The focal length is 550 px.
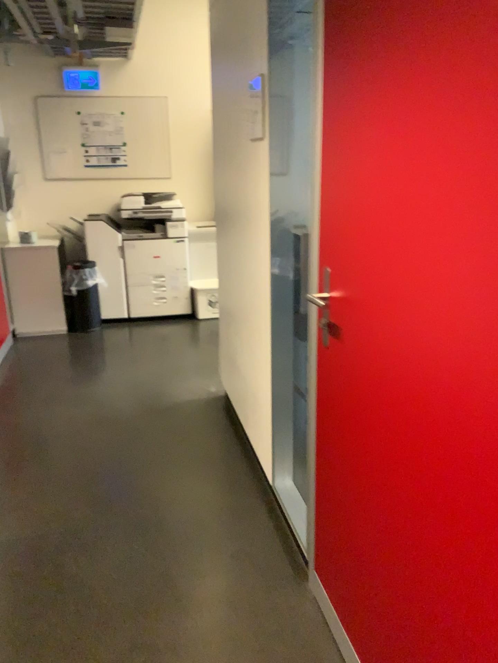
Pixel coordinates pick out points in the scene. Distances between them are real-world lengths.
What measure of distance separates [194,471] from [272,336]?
0.83 meters

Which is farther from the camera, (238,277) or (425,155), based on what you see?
(238,277)

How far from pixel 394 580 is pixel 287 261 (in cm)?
121

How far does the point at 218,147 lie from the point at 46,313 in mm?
2626

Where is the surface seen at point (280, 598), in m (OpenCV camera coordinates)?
(0.11, 0.93, 1.88)

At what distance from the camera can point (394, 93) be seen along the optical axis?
1081 millimetres

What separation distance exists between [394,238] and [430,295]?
0.58 feet

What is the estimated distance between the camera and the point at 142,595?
189 cm

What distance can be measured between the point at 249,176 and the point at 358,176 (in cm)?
143

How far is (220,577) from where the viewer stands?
1.97m

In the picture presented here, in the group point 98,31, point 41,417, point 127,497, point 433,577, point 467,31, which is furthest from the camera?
point 98,31

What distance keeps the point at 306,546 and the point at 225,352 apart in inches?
58.5

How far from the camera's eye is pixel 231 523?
7.43 feet

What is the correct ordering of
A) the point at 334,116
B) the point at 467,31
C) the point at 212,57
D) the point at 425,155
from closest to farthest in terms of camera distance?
the point at 467,31 → the point at 425,155 → the point at 334,116 → the point at 212,57

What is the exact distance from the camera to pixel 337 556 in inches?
64.1

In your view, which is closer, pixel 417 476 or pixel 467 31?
pixel 467 31

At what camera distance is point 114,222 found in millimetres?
4992

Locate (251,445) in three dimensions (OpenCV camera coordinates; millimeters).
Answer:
(18, 593, 2707)

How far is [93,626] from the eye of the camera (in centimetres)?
176

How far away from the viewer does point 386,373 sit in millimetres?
1210

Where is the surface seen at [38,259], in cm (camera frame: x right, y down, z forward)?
(-174, -55, 463)

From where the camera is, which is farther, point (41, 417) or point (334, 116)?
point (41, 417)

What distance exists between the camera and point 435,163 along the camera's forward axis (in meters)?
0.95
